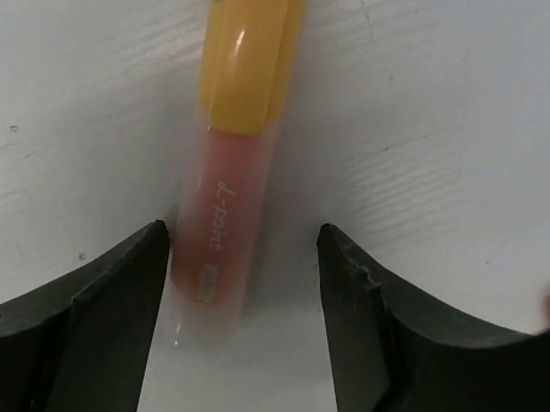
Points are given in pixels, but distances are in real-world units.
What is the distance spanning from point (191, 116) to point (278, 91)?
0.030 metres

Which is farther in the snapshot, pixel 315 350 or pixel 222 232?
pixel 315 350

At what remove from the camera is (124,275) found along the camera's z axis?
0.104 metres

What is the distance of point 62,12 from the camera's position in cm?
12.7

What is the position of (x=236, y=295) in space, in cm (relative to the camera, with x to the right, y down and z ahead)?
(-1.2, 2.7, 14.6)

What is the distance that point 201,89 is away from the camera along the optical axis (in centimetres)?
12.6

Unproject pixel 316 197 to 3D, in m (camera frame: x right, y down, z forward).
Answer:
(0.013, -0.003, 0.147)

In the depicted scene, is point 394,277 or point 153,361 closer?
point 394,277

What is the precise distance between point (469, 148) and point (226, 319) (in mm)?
90

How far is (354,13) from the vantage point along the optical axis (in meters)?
0.129

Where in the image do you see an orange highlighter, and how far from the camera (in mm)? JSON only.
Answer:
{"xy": [214, 236], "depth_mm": 136}

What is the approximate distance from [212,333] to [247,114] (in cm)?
7.2

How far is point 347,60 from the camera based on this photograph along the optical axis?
0.436 feet

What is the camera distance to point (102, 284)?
94mm

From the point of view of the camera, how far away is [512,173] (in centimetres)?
14.5

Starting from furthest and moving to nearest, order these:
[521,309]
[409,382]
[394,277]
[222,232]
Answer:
[521,309]
[222,232]
[394,277]
[409,382]

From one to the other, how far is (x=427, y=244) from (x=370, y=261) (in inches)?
1.88

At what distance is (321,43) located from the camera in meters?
0.131
